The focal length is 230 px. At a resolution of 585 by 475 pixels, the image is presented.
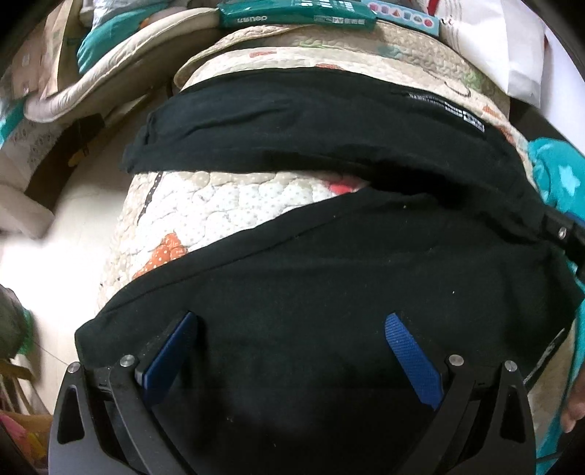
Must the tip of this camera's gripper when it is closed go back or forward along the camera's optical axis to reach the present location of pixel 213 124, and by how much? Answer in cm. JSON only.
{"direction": "forward", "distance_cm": 3.4}

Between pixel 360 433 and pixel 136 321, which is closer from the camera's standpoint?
pixel 360 433

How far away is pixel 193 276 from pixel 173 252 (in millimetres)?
25

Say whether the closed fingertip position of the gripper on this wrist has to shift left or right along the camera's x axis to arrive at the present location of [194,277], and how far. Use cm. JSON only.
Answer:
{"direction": "left", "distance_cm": 5.3}

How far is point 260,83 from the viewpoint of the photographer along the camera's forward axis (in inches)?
7.88

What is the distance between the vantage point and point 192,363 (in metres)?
0.10

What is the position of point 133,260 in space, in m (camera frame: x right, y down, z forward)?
(-0.111, 0.010, 0.130)

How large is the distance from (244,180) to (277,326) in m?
0.10

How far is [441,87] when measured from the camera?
26.0 cm

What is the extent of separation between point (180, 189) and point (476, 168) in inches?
10.55

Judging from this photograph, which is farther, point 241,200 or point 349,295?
point 241,200

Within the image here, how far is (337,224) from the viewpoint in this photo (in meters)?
0.13

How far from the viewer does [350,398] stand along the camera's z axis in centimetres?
8.9

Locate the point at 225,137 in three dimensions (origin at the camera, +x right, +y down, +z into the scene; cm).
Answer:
(-5.2, -8.5, 15.6)

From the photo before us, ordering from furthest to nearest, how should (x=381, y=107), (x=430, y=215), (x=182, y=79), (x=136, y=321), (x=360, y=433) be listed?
(x=182, y=79) → (x=381, y=107) → (x=430, y=215) → (x=136, y=321) → (x=360, y=433)

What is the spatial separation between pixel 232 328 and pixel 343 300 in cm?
5.8

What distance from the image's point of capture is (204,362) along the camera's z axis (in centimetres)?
9.6

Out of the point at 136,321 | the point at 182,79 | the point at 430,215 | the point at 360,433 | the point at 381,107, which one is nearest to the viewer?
the point at 360,433

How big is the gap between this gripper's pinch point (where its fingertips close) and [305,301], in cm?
2.2

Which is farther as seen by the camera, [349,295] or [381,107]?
[381,107]

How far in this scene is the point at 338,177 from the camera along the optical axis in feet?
0.49

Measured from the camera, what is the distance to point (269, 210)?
0.14 meters

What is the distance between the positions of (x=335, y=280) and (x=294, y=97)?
0.18 m

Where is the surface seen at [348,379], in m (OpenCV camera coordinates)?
(0.028, 0.065, 0.094)

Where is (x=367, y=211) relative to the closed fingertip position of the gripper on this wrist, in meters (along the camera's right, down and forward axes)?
(0.047, -0.057, 0.002)

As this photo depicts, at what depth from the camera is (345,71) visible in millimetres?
206

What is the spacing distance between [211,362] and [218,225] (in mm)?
79
